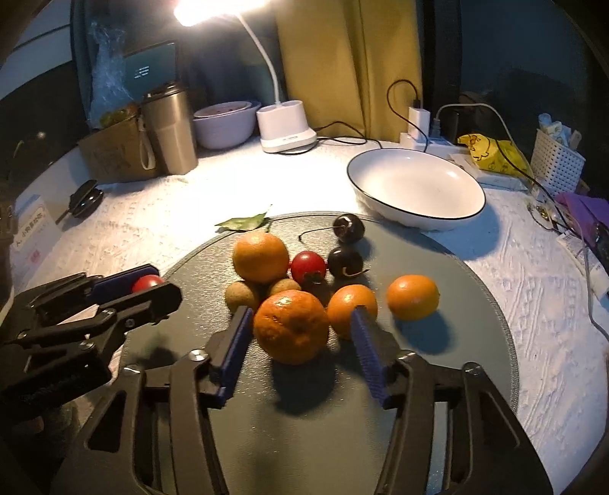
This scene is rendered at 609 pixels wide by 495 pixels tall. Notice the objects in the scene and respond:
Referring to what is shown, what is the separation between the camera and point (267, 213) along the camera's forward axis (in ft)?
0.85

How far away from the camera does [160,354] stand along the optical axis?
143mm

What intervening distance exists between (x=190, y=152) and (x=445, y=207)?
40.2cm

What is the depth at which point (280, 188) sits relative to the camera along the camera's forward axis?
29.9 centimetres

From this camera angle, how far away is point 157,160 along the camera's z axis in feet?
1.11

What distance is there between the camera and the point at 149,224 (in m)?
0.27

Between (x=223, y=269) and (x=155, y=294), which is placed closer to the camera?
(x=155, y=294)

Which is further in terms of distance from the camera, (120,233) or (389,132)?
(389,132)

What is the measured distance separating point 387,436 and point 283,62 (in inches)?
21.26

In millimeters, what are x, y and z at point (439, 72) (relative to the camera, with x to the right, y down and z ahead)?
(281, -360, 315)

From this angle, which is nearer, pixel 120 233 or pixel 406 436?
pixel 406 436

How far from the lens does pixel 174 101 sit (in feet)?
0.89

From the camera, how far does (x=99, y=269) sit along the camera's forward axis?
0.21 metres

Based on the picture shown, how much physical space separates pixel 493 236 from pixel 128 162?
588 millimetres

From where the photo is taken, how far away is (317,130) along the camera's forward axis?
43.6cm

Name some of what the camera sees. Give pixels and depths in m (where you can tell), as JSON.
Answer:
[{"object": "white cloth", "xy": [160, 213], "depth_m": 0.282}, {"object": "white bowl", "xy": [416, 188], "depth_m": 0.269}, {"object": "big orange mandarin", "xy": [290, 326], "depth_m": 0.118}, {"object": "smaller orange fruit", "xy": [351, 306]}, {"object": "green leaf", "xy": [241, 223], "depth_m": 0.245}]

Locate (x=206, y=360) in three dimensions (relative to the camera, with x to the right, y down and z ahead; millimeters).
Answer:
(-35, 41, 74)

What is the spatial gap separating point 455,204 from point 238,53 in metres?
0.50
